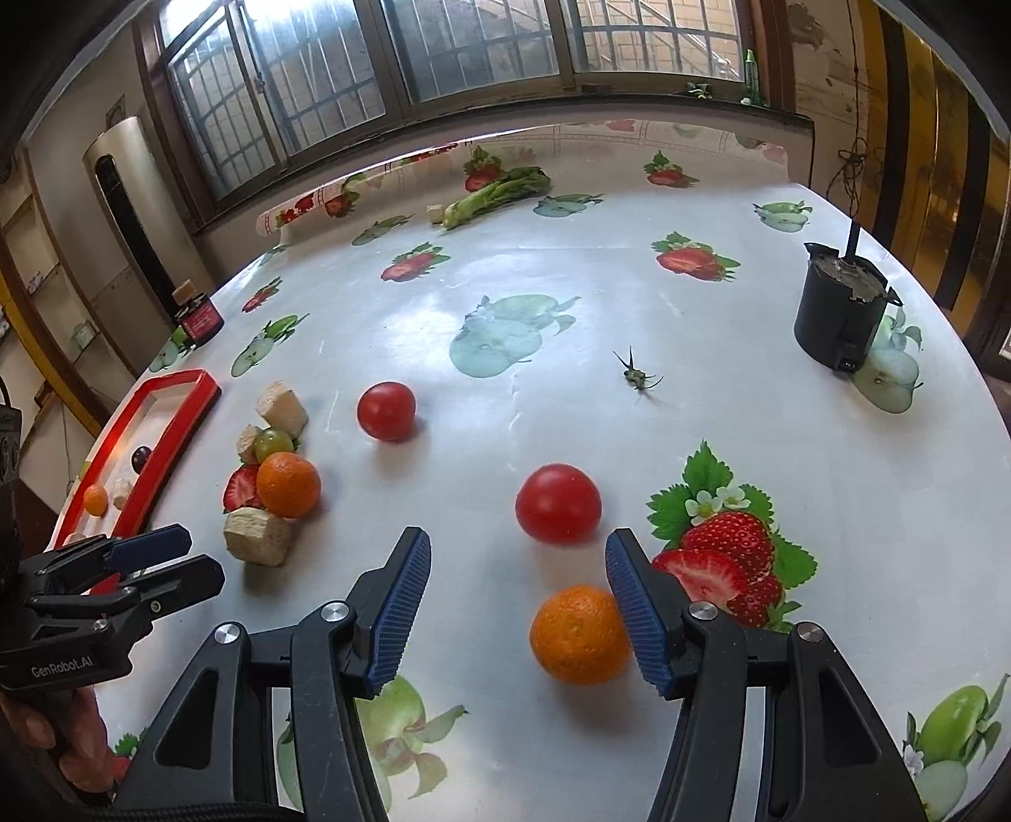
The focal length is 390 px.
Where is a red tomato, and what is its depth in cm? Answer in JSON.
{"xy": [556, 501], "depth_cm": 14.1}
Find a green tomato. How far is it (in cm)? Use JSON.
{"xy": [272, 441], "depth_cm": 19.9}
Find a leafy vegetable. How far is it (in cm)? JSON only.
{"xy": [517, 184], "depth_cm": 41.3}
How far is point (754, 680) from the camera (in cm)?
6.1
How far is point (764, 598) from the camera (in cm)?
12.0
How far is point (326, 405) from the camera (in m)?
0.24
